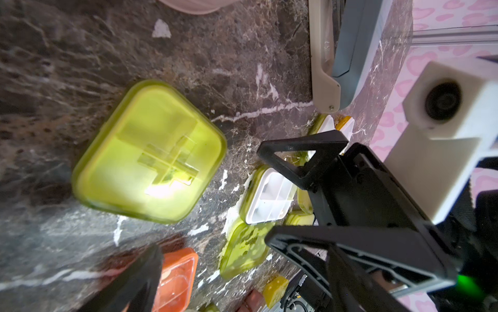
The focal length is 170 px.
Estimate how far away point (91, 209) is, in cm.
10.1
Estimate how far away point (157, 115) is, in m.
0.093
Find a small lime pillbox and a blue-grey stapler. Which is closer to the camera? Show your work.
Small lime pillbox: pixel (150, 154), depth ~ 9.6 cm
Blue-grey stapler: pixel (347, 48), depth ~ 17.1 cm
Compare the depths: 9.6 < 17.1
Closer: small lime pillbox
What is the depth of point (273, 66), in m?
0.165
